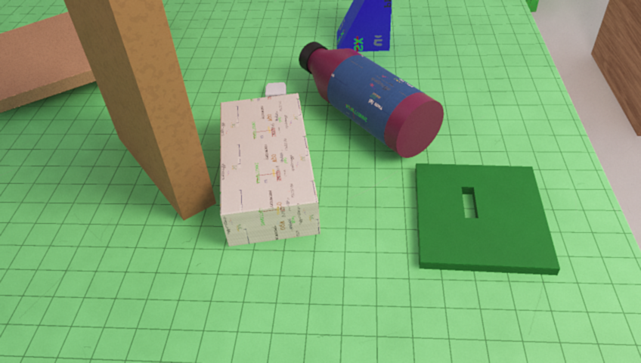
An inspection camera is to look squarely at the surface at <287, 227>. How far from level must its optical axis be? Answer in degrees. 0°
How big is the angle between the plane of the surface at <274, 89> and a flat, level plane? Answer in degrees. 0°
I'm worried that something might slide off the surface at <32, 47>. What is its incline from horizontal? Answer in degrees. 9°
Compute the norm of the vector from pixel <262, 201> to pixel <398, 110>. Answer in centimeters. 13.6 cm
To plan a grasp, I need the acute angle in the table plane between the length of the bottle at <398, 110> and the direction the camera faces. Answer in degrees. 34°
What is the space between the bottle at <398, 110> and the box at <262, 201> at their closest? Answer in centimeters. 2.7 cm
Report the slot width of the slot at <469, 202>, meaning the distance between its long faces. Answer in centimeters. 1.0 cm
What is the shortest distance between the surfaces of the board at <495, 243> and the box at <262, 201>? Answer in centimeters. 7.3 cm
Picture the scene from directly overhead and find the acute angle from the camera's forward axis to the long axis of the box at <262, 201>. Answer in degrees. 5°
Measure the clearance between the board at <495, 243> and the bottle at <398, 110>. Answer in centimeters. 1.3 cm
